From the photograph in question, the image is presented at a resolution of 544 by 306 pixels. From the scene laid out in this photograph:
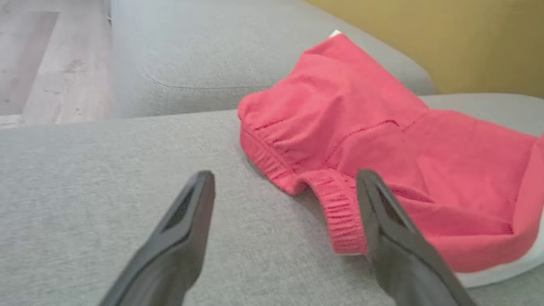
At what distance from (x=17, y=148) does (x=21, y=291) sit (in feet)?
0.481

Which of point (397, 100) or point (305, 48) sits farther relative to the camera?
point (305, 48)

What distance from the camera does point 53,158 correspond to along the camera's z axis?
0.258m

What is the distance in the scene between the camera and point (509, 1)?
60.2 centimetres

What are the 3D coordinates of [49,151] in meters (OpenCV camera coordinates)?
(-0.163, -0.001, 0.266)

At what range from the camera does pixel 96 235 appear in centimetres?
19.3

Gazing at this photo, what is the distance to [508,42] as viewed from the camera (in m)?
0.630

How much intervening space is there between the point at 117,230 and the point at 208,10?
0.634 m

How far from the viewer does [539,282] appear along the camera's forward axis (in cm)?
19.6

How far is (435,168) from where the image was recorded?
0.843 feet

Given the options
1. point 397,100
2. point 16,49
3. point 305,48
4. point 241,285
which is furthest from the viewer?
point 16,49

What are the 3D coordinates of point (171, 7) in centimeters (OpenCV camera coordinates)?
(-20.9, -30.2, 75.1)

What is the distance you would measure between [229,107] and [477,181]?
13.85 inches

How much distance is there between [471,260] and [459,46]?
0.633 metres

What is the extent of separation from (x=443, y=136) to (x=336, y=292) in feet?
0.504

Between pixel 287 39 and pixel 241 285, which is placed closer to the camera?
pixel 241 285

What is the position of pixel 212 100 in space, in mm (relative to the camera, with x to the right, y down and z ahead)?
(-83, -74, 509)

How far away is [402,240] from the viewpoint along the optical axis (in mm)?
77

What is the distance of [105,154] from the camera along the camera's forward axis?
0.266 m

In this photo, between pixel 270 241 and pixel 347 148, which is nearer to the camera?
pixel 270 241

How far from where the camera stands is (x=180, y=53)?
0.554 meters

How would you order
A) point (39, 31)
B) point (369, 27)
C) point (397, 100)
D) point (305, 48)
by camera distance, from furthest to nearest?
1. point (39, 31)
2. point (369, 27)
3. point (305, 48)
4. point (397, 100)

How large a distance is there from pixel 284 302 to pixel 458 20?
2.307 feet
